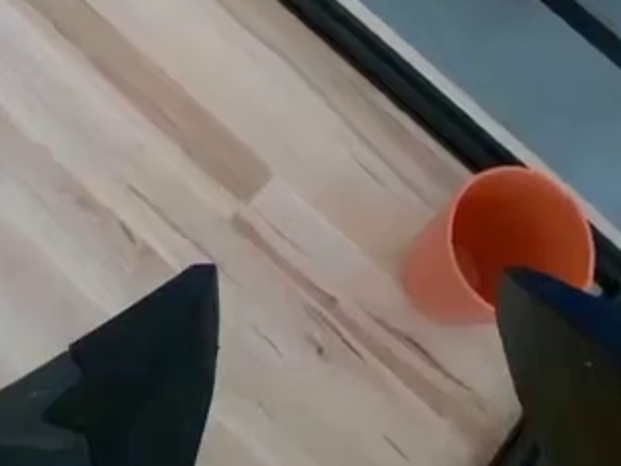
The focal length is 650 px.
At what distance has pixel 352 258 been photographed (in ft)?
1.344

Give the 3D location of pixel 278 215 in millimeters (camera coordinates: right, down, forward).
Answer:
(-20, -11, 407)

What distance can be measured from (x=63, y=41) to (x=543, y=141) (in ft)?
4.059

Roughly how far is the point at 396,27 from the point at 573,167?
502mm

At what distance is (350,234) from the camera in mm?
414

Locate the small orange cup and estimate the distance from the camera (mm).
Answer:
(501, 242), 386 mm

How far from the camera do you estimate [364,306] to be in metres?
0.404

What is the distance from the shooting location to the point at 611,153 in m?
1.465

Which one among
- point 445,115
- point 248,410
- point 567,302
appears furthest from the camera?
point 445,115

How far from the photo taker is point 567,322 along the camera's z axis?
8.5 cm

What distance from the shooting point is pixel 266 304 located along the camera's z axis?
39.2 centimetres

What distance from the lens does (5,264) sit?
366 mm

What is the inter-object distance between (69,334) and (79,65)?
167mm

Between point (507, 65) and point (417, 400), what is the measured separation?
1247 mm

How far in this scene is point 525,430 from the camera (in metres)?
0.395

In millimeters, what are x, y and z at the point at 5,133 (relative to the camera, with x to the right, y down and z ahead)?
(-182, -59, 384)

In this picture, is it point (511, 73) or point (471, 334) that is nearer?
point (471, 334)
